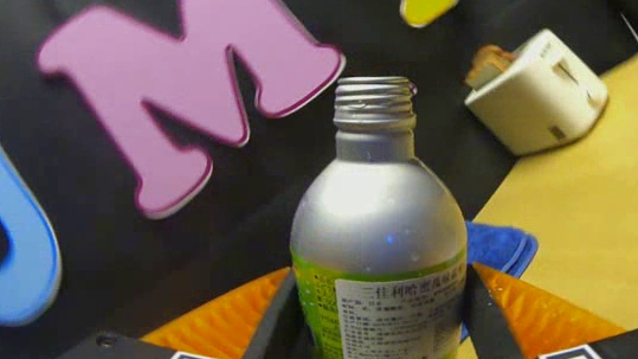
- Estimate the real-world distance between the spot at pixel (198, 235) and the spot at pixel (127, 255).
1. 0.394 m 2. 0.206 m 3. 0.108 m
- 3
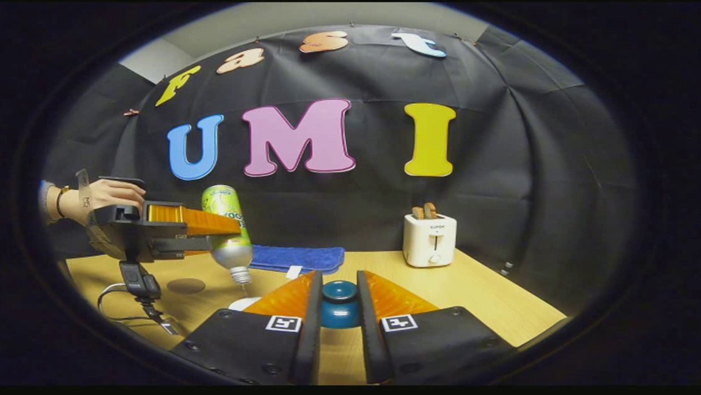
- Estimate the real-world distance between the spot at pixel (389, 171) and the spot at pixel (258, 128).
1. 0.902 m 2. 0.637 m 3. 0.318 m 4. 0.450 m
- 4
